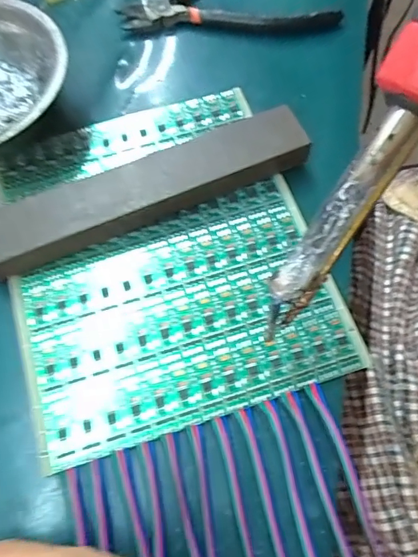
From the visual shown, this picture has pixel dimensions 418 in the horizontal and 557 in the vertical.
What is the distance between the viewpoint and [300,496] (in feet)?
0.670

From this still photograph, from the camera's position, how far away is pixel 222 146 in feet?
0.843

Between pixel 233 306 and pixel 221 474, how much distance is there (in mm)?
82

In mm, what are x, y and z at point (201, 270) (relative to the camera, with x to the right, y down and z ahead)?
(-4, -4, 248)

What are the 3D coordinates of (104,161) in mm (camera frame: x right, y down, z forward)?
(-64, -72, 279)

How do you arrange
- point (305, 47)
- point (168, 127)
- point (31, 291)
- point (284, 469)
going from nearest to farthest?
1. point (284, 469)
2. point (31, 291)
3. point (168, 127)
4. point (305, 47)

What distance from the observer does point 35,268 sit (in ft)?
0.814

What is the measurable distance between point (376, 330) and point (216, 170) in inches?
6.58

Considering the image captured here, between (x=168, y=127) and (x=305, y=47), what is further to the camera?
(x=305, y=47)

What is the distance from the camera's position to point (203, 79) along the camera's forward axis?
12.21 inches

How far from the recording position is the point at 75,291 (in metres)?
0.244

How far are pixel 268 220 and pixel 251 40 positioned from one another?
0.147 m

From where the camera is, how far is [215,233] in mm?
258

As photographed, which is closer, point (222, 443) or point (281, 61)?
point (222, 443)

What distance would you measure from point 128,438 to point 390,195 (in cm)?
26.3

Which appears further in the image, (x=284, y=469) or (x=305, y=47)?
(x=305, y=47)

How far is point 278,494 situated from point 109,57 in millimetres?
292

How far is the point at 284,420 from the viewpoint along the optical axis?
217mm

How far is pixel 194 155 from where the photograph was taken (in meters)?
0.257

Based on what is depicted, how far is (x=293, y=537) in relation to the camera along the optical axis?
0.646 ft

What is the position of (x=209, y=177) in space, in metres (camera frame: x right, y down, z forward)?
(0.000, -0.055, 0.249)

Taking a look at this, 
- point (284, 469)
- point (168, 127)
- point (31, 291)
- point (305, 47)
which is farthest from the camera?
point (305, 47)

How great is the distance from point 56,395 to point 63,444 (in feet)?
0.079
